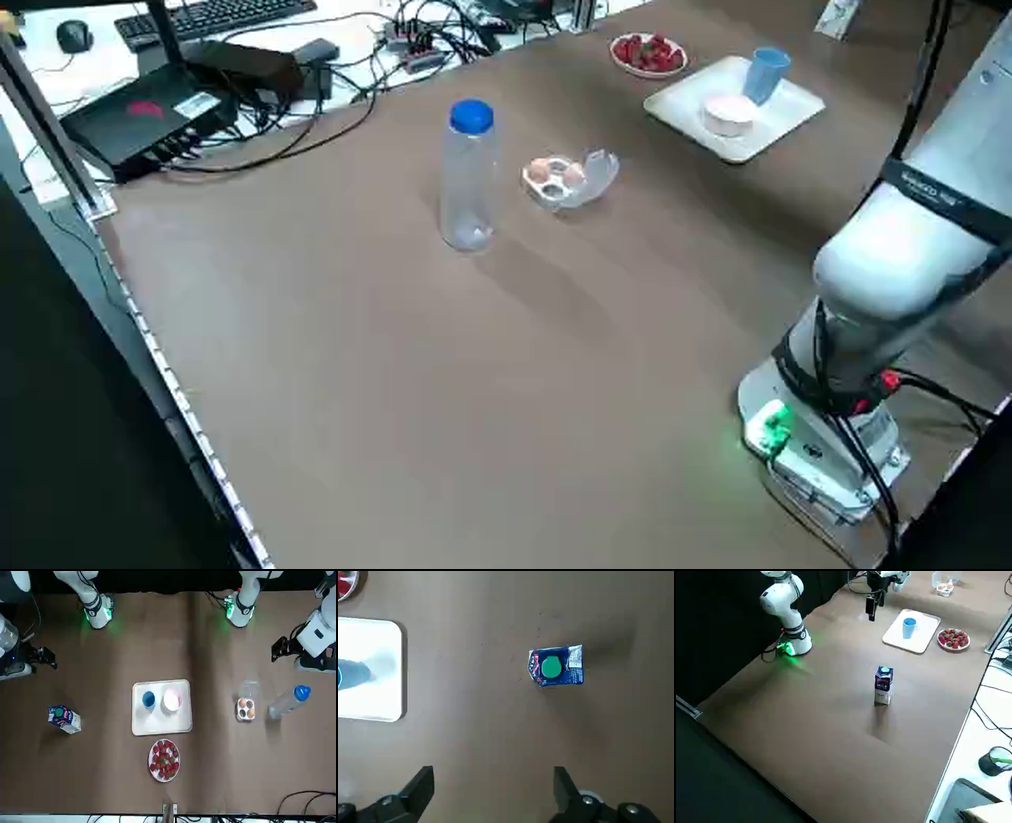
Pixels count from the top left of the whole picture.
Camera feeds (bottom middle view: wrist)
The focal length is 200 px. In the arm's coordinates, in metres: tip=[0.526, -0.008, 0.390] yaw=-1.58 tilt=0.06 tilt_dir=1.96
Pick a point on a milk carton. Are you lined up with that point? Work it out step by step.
Milk carton: at (554, 666)
Spot straight below the gripper: (511, 698)
Gap right in the picture ≈ 0.077 m
Gap up in the picture ≈ 0.080 m
Picture right, in the arm's axes = (cos(yaw), sin(yaw)) = (cos(-1.58), sin(-1.58)) = (-0.009, -1.000)
Picture up, in the arm's axes = (-sin(yaw), cos(yaw)) = (1.000, -0.009)
Move = gap right × picture right + gap up × picture up = 0.077 × (-0.009, -1.000) + 0.080 × (1.000, -0.009) = (0.079, -0.078) m
New position = tip + move = (0.526, -0.008) + (0.079, -0.078) = (0.605, -0.086) m
Distance to move = √(0.079² + (-0.078)²) = 0.111 m
Lined up (within 0.02 m)? 0.111 ≥ 0.02, so no
